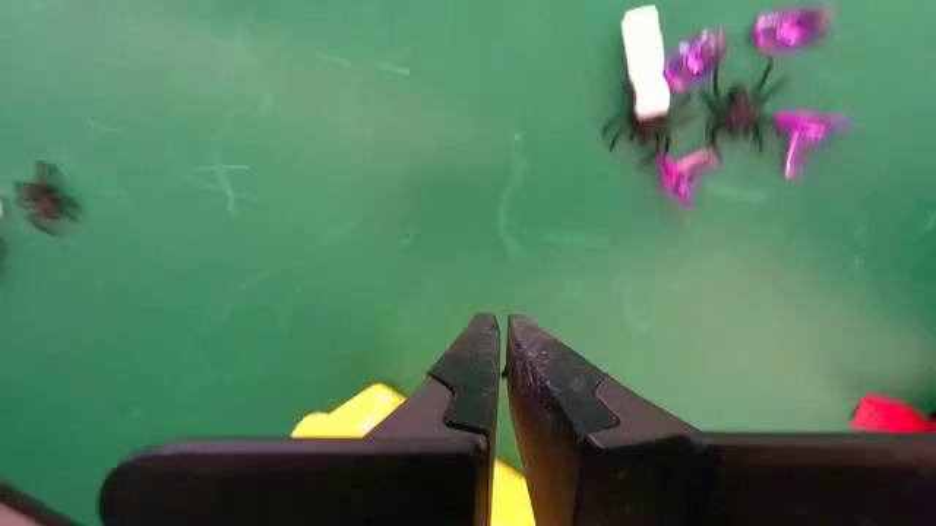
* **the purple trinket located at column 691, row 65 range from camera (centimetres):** 17.3
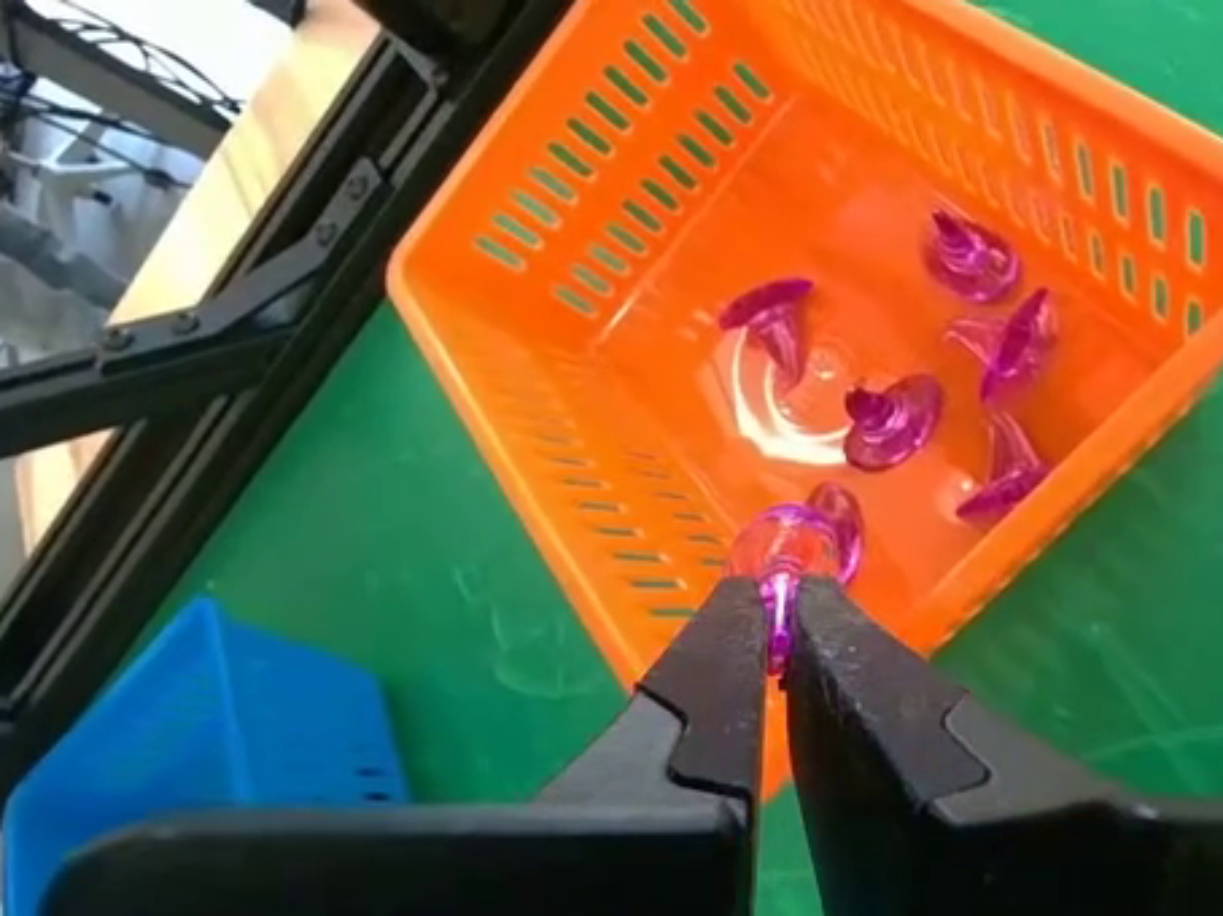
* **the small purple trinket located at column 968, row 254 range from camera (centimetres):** 18.1
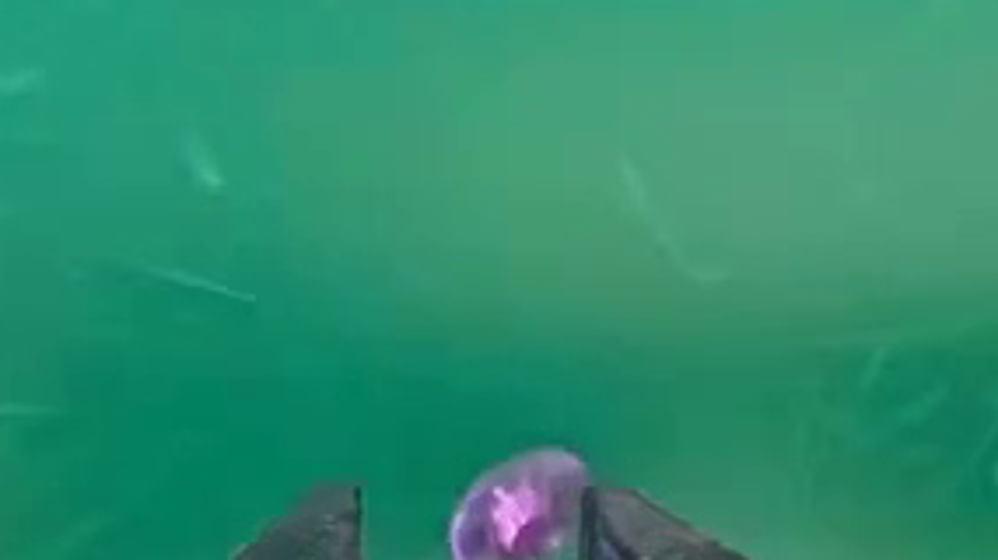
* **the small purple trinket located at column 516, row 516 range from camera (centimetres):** 17.8
